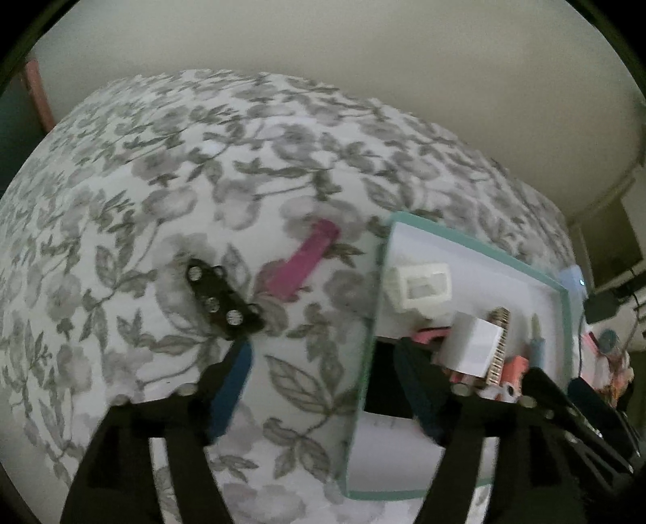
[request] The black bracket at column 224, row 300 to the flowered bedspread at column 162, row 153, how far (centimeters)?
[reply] ~22.3 centimeters
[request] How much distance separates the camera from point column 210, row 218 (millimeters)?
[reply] Estimated at 210 millimeters.
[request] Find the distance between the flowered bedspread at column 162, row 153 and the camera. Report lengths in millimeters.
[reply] Maybe 228 millimeters.
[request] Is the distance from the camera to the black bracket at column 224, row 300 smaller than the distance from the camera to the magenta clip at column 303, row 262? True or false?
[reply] true
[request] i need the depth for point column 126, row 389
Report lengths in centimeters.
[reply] It's about 14.1 centimeters away.
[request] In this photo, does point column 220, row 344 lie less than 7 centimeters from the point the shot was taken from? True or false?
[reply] false
